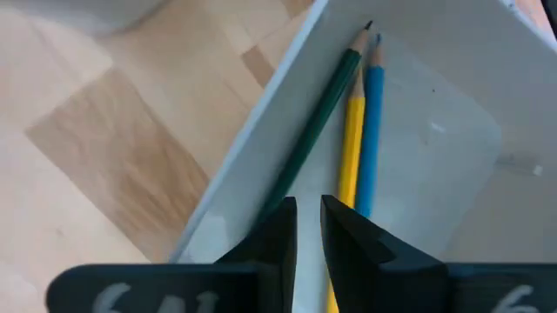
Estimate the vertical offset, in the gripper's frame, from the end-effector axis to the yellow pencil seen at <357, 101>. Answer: In the end effector's frame, the vertical correction needed to align with the yellow pencil seen at <357, 101> is 0.036 m up.
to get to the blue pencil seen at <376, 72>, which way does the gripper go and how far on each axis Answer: To land the fingertips on the blue pencil seen at <376, 72>, translate the gripper 0.034 m to the right, 0.049 m up and 0.039 m forward.
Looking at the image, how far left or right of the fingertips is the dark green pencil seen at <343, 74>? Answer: Seen from the wrist camera, the dark green pencil seen at <343, 74> is offset from the fingertips by 0.018 m to the right.
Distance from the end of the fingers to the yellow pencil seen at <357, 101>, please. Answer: Straight-line range from the fingertips to the yellow pencil seen at <357, 101>: 0.056 m.
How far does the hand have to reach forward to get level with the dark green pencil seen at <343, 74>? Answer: The forward offset of the dark green pencil seen at <343, 74> from the gripper's fingertips along the gripper's pointing direction is 0.037 m.
